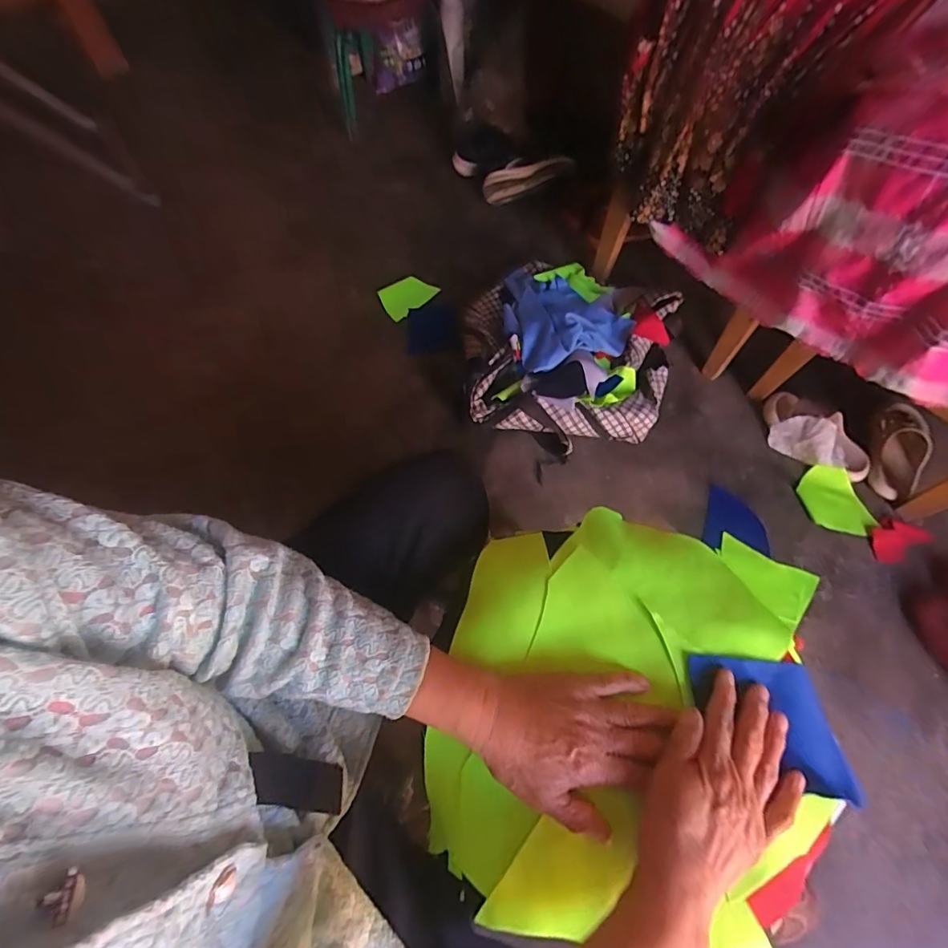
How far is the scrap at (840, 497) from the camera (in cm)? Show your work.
Edge pixels: (815, 465), (859, 537)
Physical size ~ 16.9 cm
Size in the image = sqrt((859 - 815)**2 + (537 - 465)**2) = 84 px
Focal length ~ 470 px
Distance = focal length * physical size / size in the image = 470 * 16.9 / 84 = 94.6 cm
